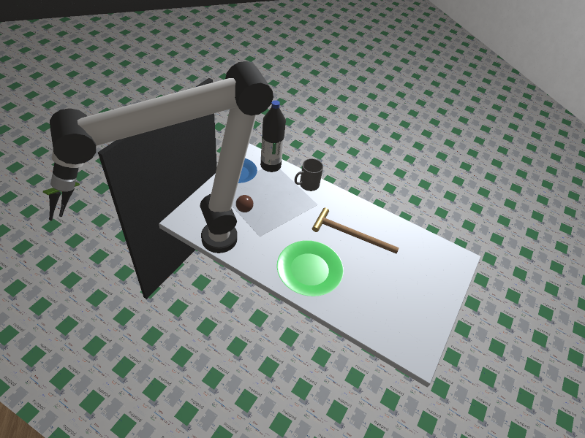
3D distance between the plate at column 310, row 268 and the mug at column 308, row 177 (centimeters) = 39
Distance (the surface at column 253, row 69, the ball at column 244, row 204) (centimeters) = 60
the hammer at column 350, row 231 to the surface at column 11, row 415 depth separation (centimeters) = 35
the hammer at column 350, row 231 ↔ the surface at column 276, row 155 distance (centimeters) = 43
